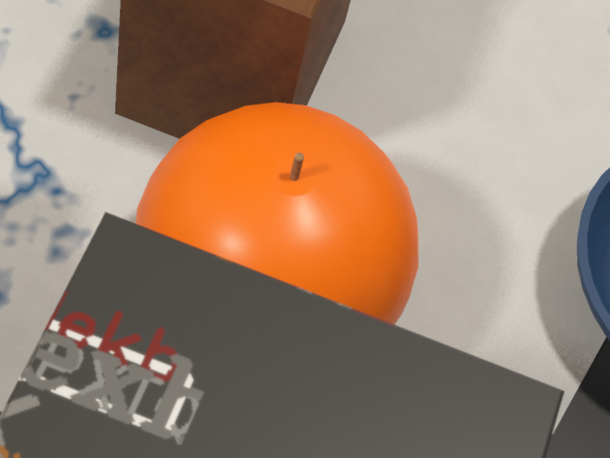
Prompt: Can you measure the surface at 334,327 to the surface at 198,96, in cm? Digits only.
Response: 19.2

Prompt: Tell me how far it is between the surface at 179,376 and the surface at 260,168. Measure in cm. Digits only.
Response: 13.1

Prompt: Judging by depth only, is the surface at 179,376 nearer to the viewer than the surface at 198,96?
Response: yes

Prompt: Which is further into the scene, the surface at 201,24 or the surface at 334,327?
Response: surface at 201,24

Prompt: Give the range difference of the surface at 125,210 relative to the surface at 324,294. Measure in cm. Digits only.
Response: 7.8

